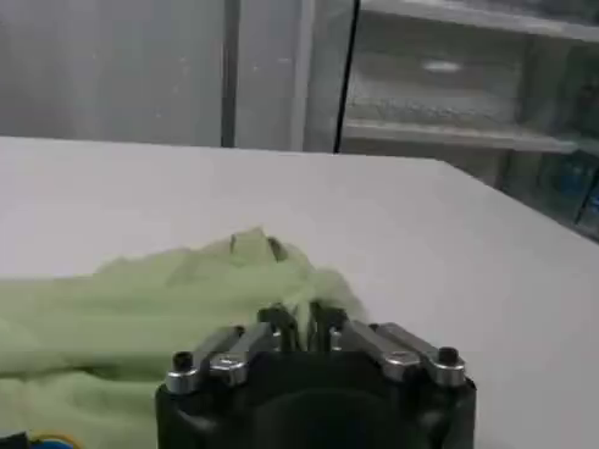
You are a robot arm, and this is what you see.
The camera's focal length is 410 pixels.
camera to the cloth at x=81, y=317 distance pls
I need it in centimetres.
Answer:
22.1 centimetres, roughly.
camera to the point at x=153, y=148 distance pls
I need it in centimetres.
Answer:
57.5 centimetres, roughly.
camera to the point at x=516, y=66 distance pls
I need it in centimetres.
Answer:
171.0 centimetres, roughly.
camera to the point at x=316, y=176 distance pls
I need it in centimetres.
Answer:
53.8 centimetres, roughly.
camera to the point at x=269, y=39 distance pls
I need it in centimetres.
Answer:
174.3 centimetres, roughly.
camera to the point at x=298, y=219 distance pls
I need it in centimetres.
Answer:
40.0 centimetres, roughly.
